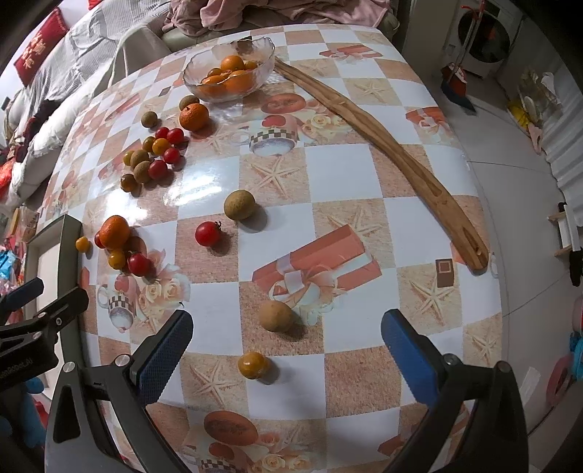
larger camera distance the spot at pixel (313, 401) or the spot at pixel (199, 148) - The spot at pixel (199, 148)
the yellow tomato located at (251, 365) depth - 14.8 centimeters
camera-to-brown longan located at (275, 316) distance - 15.2 centimeters
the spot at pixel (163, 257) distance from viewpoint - 19.5 centimeters
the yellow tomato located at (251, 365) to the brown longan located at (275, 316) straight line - 4.3 centimeters
